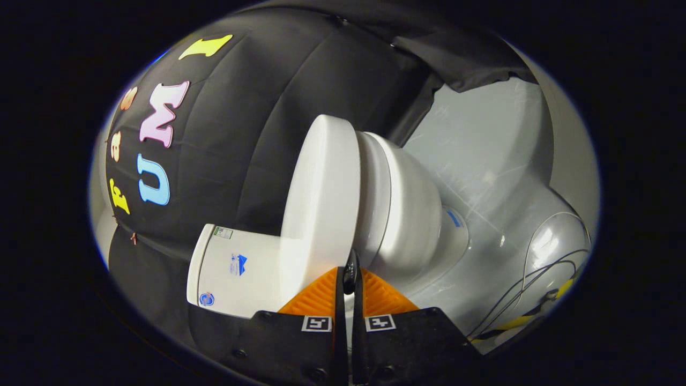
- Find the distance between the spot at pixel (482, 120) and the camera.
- Its depth is about 469 mm.
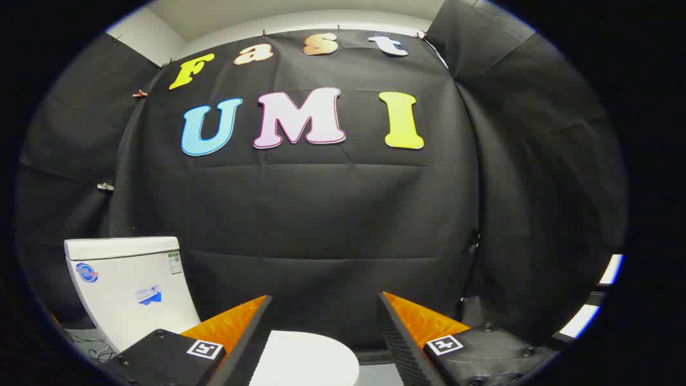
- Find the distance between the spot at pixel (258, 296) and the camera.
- Its depth is about 670 mm.
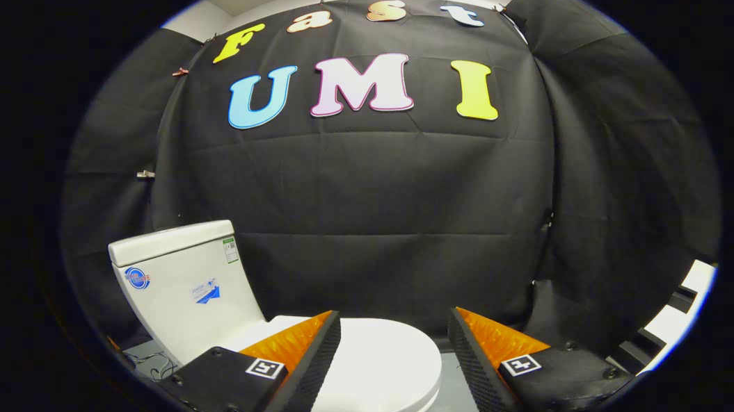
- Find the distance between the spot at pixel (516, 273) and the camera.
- Its depth is about 703 mm.
